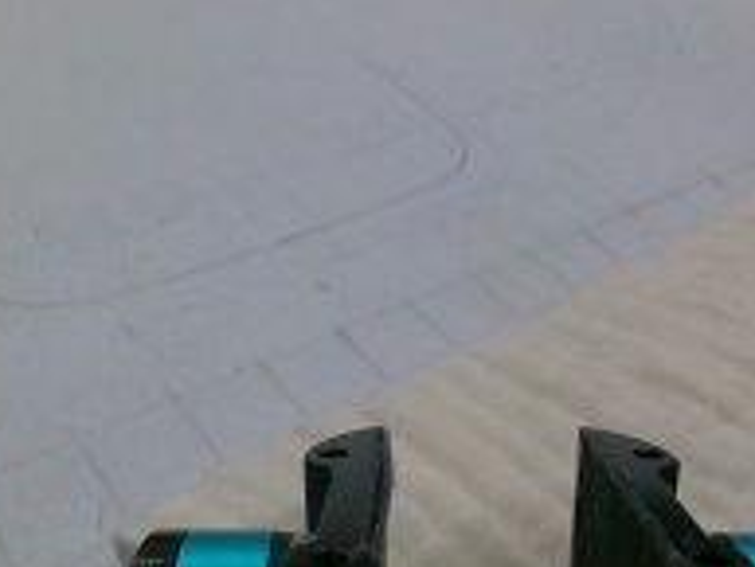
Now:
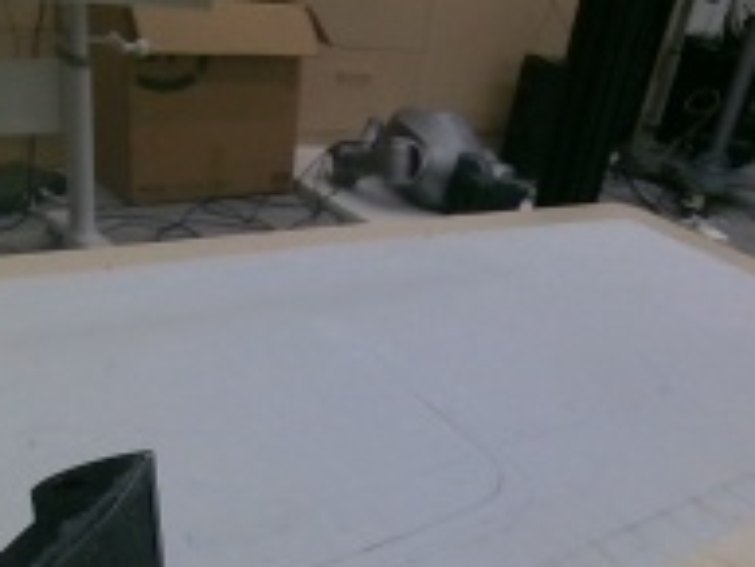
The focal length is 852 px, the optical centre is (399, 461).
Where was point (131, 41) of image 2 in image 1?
out of view
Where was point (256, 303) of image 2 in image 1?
out of view
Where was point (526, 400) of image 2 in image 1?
[501, 60]
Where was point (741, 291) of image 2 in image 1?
out of view
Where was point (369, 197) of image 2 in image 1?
out of view
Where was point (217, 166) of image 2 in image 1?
out of view
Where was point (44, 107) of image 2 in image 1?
out of view
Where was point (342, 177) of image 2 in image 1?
out of view
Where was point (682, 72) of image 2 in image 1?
out of view
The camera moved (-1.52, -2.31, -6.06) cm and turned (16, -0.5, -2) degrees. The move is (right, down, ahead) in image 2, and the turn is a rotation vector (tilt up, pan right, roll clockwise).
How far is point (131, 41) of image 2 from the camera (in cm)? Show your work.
Same point in image 1: out of view, so can't triangulate
Estimated depth ≈ 206.3 cm
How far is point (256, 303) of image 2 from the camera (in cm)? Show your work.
Same point in image 1: out of view, so can't triangulate
Estimated depth ≈ 40.8 cm
